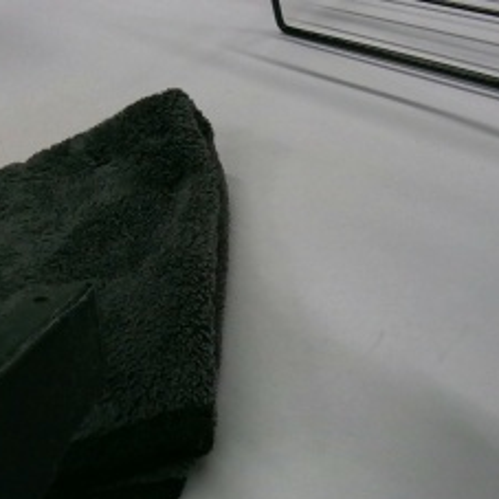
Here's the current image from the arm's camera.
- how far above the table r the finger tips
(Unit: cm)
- 4.2 centimetres
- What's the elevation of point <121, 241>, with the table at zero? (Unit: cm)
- 1.7 centimetres
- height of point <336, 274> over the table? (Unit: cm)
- 0.0 centimetres
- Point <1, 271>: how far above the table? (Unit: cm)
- 1.9 centimetres
